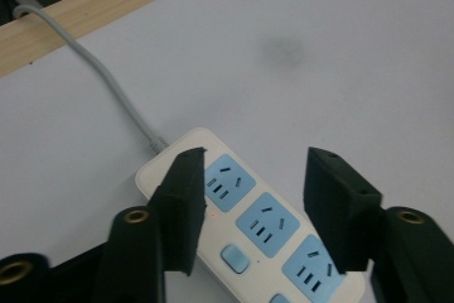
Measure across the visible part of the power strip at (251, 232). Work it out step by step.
Physical size ≈ 6.7 cm
Edges: (213, 270), (283, 201)
Apparent size = √((283 - 213)² + (270 - 201)²) = 98 px
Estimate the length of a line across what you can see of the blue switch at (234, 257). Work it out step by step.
Physical size ≈ 1.8 cm
Edges: (224, 248), (245, 268)
Apparent size = √((245 - 224)² + (268 - 248)²) = 29 px
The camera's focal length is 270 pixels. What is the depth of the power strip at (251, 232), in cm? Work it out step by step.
Distance = focal length · physical size / apparent size = 270 · 6.7 / 98 = 18.5 cm
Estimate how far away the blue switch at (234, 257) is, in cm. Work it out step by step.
Distance = focal length · physical size / apparent size = 270 · 1.8 / 29 = 16.8 cm
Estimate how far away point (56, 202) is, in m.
0.210
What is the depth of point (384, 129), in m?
0.273
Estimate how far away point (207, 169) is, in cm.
20.3
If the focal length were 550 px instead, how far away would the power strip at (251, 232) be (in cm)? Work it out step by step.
Distance = focal length · physical size / apparent size = 550 · 6.7 / 98 = 37.6 cm
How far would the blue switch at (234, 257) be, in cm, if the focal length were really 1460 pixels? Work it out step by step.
Distance = focal length · physical size / apparent size = 1460 · 1.8 / 29 = 90.6 cm
